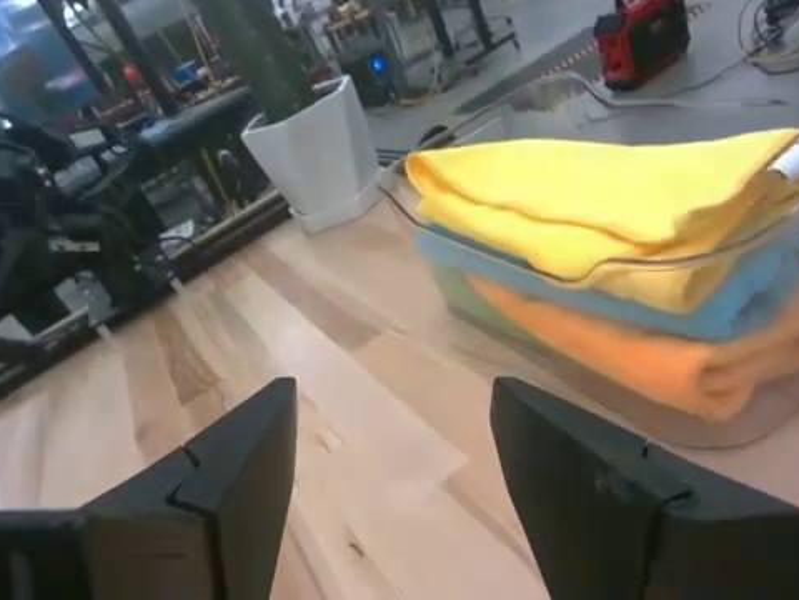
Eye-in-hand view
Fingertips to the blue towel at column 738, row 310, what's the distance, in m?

0.179

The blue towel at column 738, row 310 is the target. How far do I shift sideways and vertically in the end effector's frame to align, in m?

0.147 right and 0.022 down

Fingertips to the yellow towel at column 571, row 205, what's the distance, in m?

0.197

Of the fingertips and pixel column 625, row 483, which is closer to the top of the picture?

the fingertips

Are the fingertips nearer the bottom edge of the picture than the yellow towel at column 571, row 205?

yes

